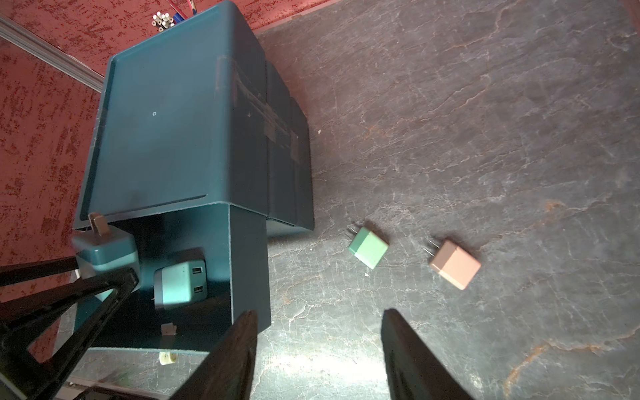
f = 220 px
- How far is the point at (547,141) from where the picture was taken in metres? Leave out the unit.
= 0.304
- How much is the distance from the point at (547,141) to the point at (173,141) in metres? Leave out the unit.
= 0.459
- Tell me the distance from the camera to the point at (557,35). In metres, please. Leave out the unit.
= 0.329
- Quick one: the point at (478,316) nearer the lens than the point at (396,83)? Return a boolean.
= True
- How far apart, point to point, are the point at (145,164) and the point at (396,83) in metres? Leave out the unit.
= 0.387
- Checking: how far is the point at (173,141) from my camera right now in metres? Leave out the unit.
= 0.211
